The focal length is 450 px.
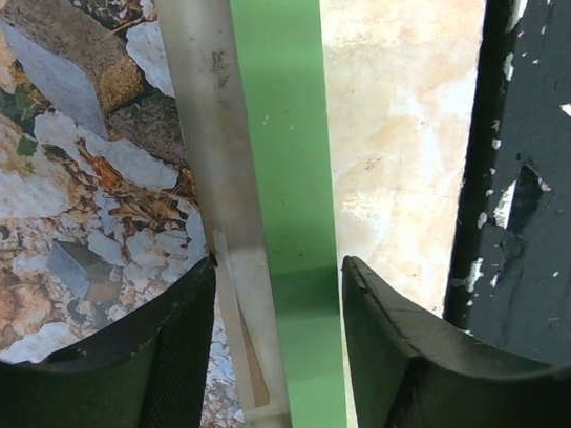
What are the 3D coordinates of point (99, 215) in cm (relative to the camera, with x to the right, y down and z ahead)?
(-5.9, 0.0, 14.3)

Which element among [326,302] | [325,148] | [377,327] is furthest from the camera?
[326,302]

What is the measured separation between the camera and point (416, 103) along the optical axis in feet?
0.459

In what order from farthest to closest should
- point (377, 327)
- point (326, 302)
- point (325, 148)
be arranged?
point (326, 302) → point (325, 148) → point (377, 327)

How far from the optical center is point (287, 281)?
5.29 inches

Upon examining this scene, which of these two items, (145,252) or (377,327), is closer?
(377,327)

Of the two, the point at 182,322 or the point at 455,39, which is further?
the point at 455,39

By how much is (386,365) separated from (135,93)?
0.318ft

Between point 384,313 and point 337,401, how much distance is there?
7.8 centimetres

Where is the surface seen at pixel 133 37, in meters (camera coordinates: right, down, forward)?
(-0.041, -0.048, 0.122)

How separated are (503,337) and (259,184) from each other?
0.129 metres

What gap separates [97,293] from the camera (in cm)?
15.6

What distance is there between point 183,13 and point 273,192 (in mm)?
54

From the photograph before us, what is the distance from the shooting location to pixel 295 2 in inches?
4.07

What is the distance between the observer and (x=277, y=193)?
4.80 inches

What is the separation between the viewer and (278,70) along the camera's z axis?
10.9cm

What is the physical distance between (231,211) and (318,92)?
0.175 feet

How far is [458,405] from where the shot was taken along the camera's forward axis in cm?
5.4

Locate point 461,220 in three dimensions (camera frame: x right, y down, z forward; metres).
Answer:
(0.062, 0.002, 0.161)

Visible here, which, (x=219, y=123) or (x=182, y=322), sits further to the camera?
(x=219, y=123)

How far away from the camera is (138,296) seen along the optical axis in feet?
0.520

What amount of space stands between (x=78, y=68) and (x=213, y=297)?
0.076 meters

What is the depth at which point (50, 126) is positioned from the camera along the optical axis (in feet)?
0.421
